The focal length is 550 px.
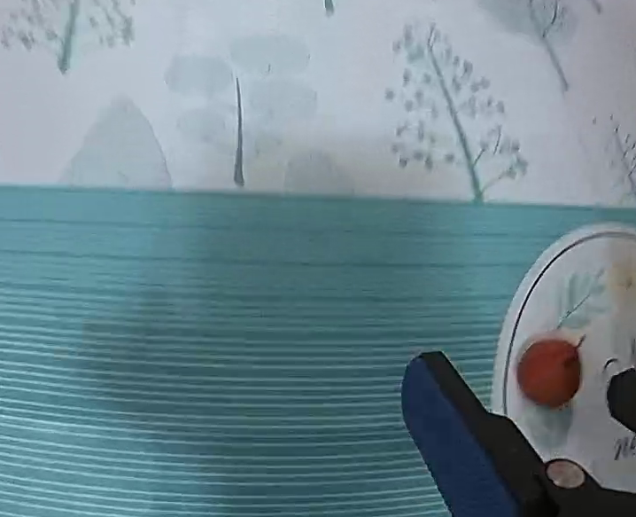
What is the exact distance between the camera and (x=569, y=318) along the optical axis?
264mm

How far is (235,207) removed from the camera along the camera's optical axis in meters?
0.251

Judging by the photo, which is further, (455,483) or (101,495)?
(101,495)

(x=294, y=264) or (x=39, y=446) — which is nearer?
(x=39, y=446)

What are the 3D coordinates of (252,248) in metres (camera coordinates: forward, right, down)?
(0.245, -0.029, -0.004)

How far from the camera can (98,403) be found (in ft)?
0.673

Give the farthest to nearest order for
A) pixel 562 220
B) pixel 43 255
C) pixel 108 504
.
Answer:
pixel 562 220 > pixel 43 255 > pixel 108 504

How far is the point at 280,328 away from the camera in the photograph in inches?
9.17

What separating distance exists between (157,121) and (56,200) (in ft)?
0.216

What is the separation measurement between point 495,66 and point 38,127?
10.87 inches

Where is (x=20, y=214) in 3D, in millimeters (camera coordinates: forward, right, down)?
(228, -138, -19)

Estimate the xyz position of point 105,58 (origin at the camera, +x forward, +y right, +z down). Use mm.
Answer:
(270, -115, -111)

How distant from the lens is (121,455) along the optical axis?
0.199 meters

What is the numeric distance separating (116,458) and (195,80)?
193 mm

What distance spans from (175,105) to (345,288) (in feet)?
0.416

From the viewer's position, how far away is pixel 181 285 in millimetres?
231

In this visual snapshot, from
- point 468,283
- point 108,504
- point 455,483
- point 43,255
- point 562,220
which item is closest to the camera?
point 455,483

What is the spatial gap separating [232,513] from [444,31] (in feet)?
0.981

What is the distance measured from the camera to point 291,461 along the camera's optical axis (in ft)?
0.699

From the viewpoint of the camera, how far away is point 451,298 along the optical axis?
255mm

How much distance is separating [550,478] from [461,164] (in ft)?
0.739

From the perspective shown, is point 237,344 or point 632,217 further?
point 632,217

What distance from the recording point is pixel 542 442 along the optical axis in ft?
0.776
